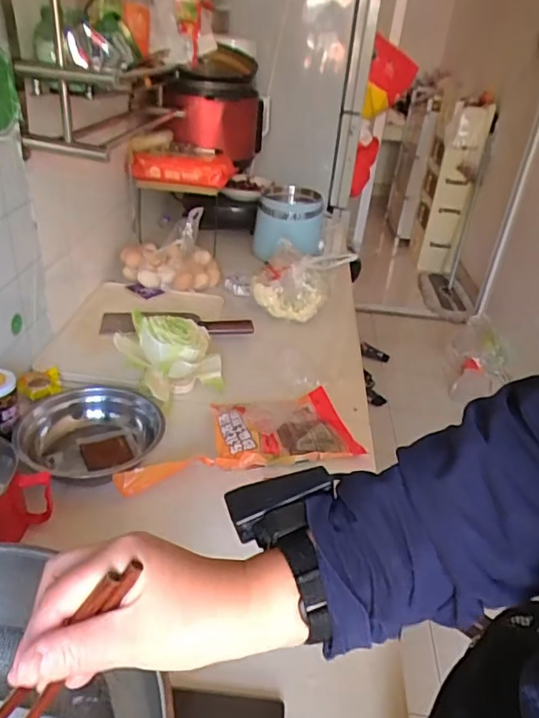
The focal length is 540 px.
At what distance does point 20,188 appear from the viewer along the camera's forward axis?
0.787m

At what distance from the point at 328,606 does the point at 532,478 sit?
0.136 meters

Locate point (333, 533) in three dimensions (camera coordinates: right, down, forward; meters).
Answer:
(0.037, 0.102, 0.315)

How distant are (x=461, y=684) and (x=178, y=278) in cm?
96.1

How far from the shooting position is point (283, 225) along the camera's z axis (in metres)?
1.384

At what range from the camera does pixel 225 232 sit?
156.1 cm

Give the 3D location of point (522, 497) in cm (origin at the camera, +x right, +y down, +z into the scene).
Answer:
(14.4, 7.9, 30.7)

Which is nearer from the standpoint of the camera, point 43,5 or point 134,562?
point 134,562

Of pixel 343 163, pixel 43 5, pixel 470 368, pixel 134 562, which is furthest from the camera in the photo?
pixel 470 368

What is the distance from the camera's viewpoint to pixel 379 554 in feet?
1.003

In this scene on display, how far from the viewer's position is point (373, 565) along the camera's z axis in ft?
0.995

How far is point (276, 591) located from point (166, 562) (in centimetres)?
6.4

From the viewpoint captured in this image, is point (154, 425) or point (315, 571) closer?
point (315, 571)

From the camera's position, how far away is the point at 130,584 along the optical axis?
285 mm

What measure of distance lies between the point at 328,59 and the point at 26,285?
1.620 meters

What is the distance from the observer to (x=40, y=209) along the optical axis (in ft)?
3.625

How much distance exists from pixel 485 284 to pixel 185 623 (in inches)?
92.52

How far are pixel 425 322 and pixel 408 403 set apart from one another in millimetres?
523

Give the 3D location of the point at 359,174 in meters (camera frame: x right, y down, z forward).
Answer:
(0.349, -0.717, 2.088)

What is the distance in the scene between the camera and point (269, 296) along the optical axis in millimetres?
1101

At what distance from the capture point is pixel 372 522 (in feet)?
1.023

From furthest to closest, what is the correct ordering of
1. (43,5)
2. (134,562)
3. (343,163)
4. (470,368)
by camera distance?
(470,368) → (343,163) → (43,5) → (134,562)
